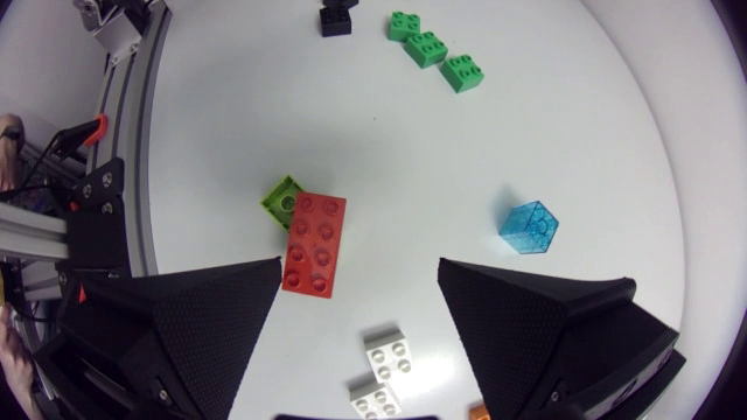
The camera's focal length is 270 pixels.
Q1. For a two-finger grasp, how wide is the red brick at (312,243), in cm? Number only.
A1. 3.2

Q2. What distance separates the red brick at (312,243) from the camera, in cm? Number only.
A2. 15.6

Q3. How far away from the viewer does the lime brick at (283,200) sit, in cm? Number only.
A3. 19.0

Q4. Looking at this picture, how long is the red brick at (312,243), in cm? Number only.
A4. 6.2

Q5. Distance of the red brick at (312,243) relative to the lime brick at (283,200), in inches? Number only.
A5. 2.0

